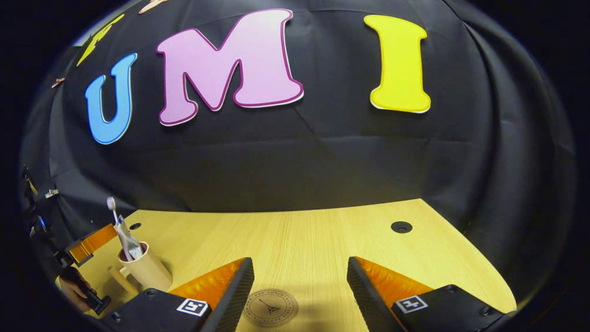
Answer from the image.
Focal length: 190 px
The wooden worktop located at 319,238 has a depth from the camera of 15.6 in.
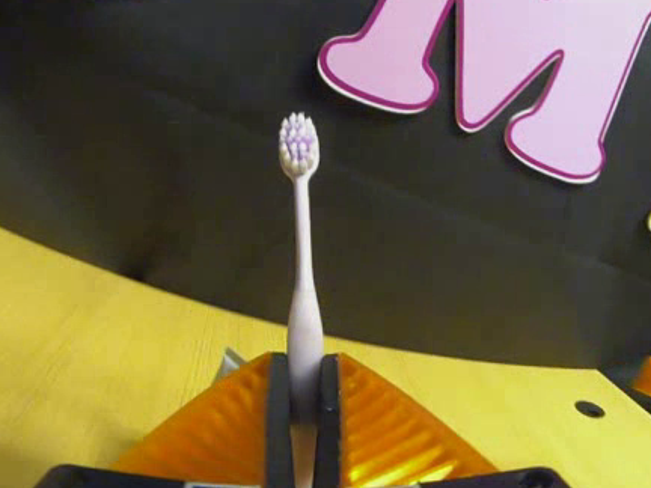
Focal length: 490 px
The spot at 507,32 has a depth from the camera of 15.5 in.
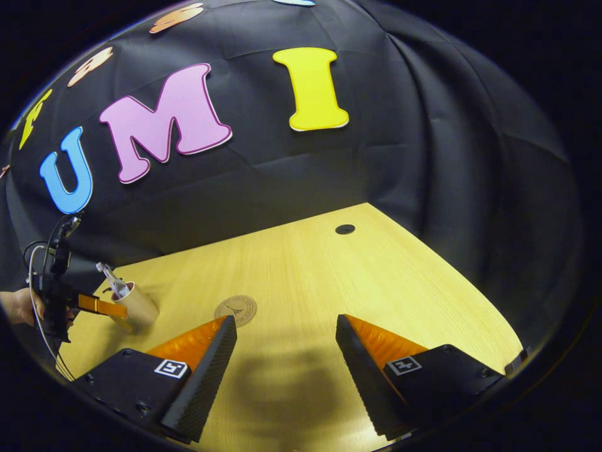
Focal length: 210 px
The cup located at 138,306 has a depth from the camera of 11.4 in.
